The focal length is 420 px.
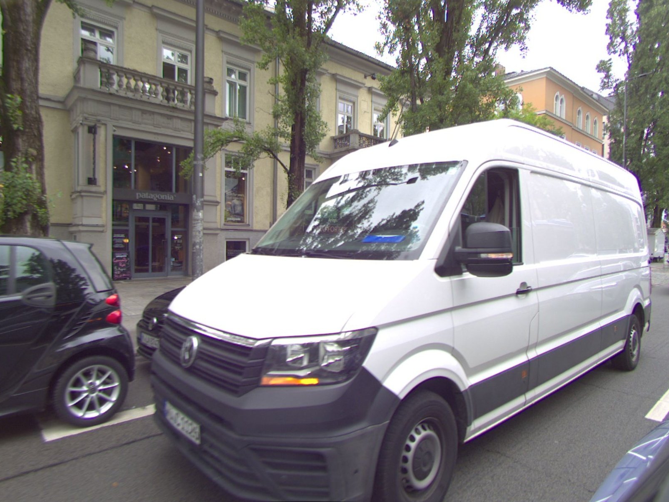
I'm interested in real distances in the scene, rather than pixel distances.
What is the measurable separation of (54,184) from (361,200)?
12.7 m

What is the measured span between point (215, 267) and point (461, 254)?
1804 millimetres

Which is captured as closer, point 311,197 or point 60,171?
point 311,197

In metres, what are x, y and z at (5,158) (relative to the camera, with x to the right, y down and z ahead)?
(-5.94, -1.61, 7.12)

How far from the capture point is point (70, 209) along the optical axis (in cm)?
1325

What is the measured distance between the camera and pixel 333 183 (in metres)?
3.91

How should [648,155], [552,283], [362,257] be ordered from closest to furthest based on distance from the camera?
[362,257], [552,283], [648,155]

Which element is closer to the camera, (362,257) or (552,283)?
(362,257)

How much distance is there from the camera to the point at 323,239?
286cm

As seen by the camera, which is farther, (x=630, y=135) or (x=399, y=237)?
(x=630, y=135)

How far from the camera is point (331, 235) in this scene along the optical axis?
3140 mm

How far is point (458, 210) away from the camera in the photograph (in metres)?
2.66

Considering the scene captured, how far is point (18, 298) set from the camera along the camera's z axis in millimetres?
2983

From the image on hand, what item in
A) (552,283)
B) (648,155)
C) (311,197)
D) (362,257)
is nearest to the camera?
(362,257)

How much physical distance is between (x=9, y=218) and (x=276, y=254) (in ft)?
22.6

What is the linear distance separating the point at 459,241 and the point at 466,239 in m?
0.04

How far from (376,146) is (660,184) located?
40.2 meters

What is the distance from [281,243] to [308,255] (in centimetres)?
114

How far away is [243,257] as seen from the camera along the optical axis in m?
3.53

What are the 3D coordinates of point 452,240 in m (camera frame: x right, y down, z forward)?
(0.69, -0.06, 2.50)

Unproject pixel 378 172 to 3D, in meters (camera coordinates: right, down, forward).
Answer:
(0.33, -0.56, 3.10)

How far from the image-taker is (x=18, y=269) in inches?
120

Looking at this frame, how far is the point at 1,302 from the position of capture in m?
2.94
